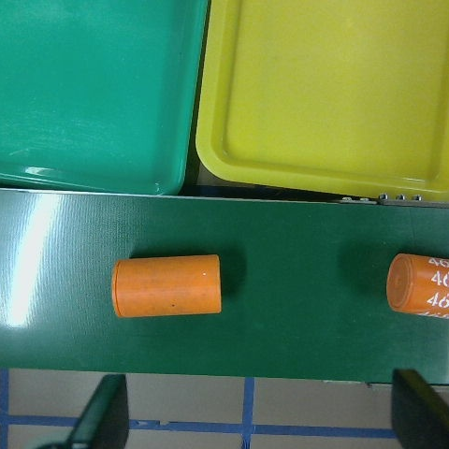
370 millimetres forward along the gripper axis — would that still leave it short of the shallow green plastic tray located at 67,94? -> No
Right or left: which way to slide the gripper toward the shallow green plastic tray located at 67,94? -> Left
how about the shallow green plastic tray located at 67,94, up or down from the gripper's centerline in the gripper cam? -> Up
